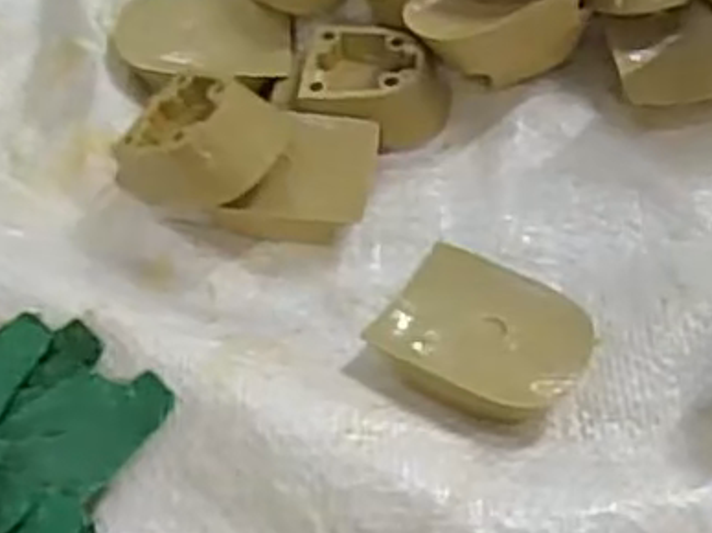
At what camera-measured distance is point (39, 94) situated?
38.8 centimetres

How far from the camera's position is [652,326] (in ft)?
1.024

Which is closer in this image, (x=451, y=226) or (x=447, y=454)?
(x=447, y=454)

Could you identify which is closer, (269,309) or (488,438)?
(488,438)

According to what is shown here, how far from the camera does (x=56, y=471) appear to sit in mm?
299

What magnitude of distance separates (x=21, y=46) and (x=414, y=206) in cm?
16.2

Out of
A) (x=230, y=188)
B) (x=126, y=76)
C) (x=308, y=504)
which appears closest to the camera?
(x=308, y=504)

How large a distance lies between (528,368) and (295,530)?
73 millimetres

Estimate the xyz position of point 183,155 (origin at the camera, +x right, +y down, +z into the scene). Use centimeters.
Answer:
(-5.0, -3.2, 32.3)

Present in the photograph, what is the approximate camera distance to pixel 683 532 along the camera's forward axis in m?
0.280

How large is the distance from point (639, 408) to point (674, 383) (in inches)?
0.48

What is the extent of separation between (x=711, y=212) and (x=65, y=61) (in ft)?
0.724

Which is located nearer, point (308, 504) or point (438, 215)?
point (308, 504)

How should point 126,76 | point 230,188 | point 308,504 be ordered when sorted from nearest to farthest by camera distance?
point 308,504 < point 230,188 < point 126,76

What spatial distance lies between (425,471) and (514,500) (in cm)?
2.3

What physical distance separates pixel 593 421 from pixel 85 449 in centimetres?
13.5

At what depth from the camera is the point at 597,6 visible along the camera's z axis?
0.359m

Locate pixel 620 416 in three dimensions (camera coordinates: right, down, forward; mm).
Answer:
(71, 40, 304)

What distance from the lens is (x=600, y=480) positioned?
0.286 meters

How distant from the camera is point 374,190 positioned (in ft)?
1.150

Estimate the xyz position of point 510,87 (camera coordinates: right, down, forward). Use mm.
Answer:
(51, -59, 367)

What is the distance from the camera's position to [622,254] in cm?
33.2

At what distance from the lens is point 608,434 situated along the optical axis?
0.302m
